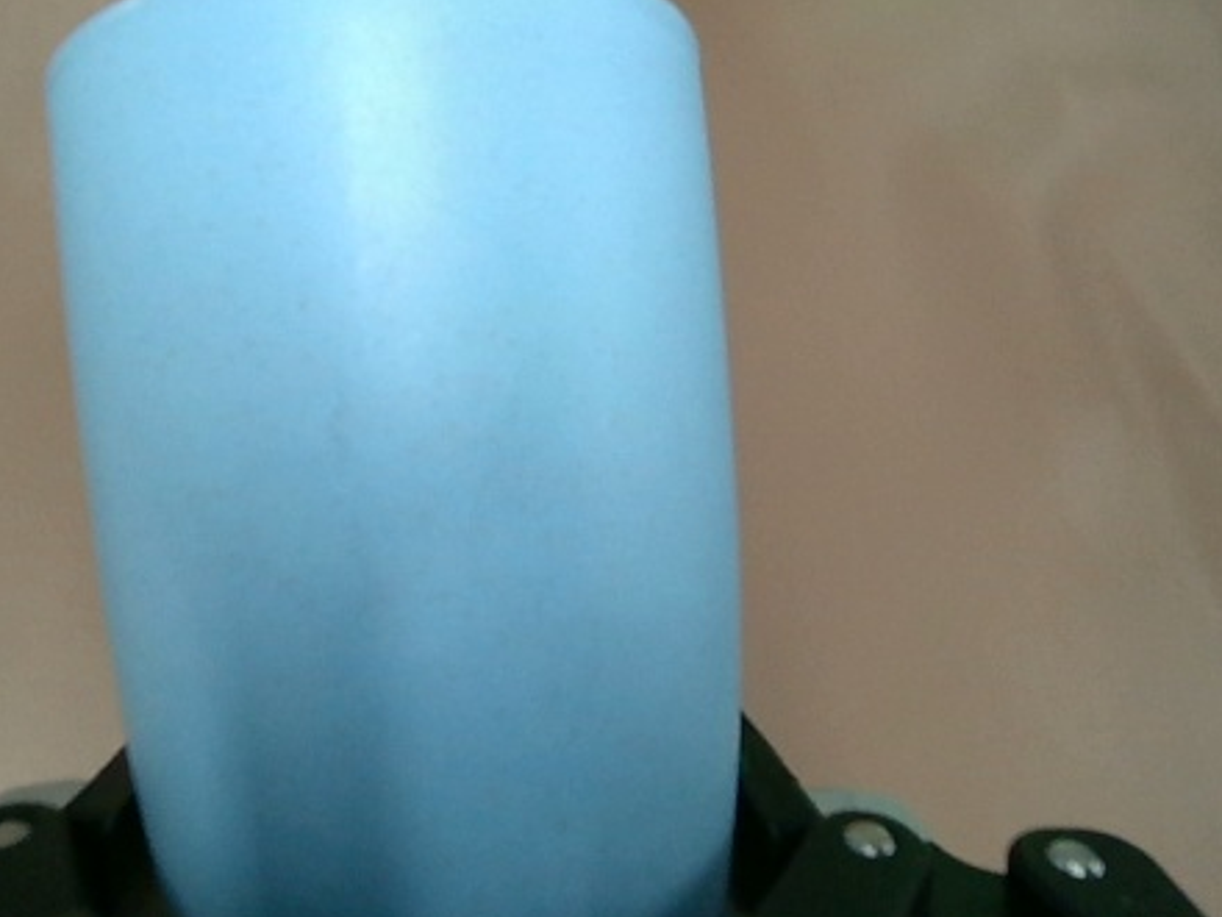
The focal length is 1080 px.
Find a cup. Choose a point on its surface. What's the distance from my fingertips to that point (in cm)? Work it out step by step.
Where the fingertips would meet: pixel (463, 708), depth ≈ 16.4 cm
Cup: pixel (390, 259), depth ≈ 9.1 cm
Ahead = object depth - fingertip depth = 9.1 - 16.4 = -7.3 cm
Right of the fingertips ≈ -0.2 cm
Down from the fingertips ≈ -6.6 cm
Distance = sqrt(ahead^2 + right^2 + down^2) = sqrt((-7.3)^2 + (-0.2)^2 + (-6.6)^2) = 9.8 cm
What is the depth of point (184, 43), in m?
0.093
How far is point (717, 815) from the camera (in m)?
0.109
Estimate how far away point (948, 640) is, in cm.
52.8
